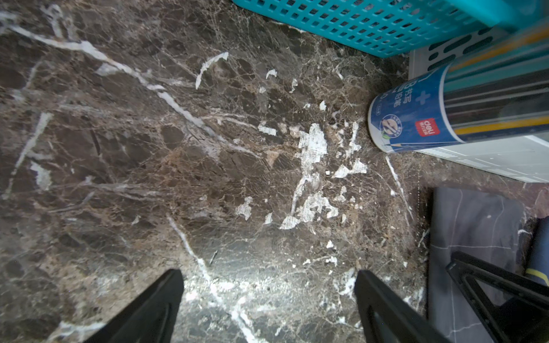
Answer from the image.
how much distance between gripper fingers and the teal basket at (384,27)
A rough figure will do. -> 8 inches
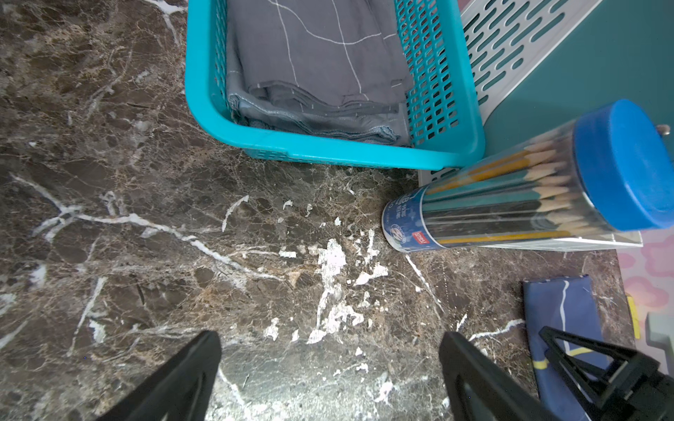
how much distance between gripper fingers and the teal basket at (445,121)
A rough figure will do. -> 10 inches
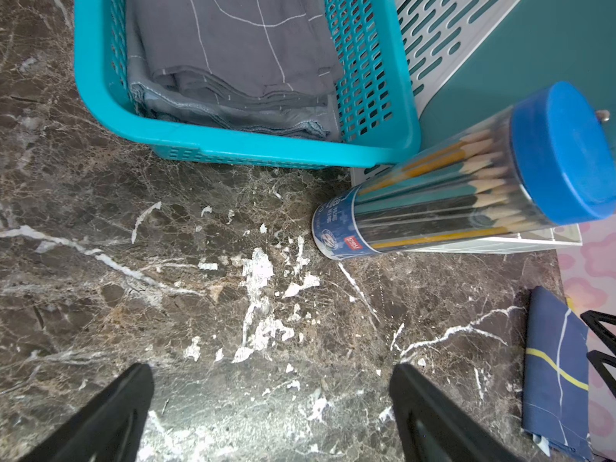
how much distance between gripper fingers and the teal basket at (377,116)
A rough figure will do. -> 10 inches
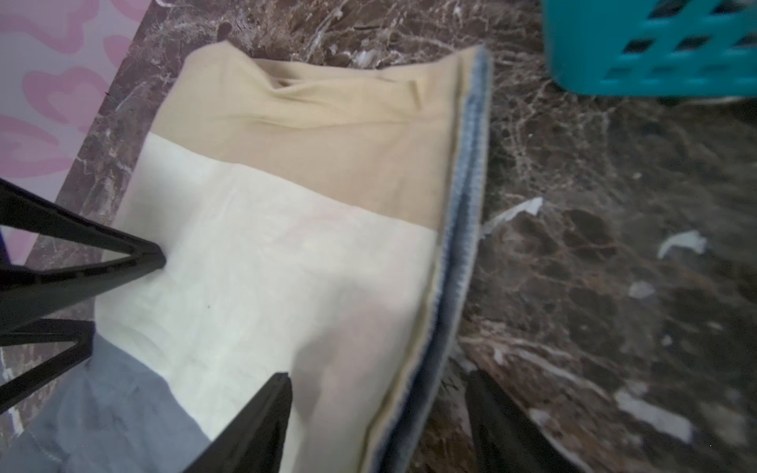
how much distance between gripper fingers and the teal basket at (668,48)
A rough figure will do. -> 5 inches
